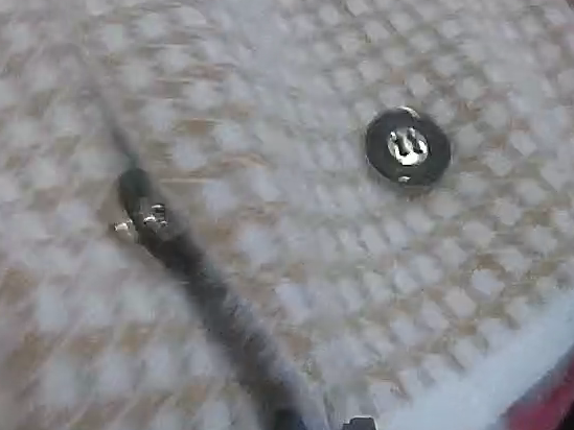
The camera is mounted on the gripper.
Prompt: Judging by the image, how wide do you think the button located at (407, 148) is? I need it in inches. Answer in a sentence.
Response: The true width of the button located at (407, 148) is 1 in.

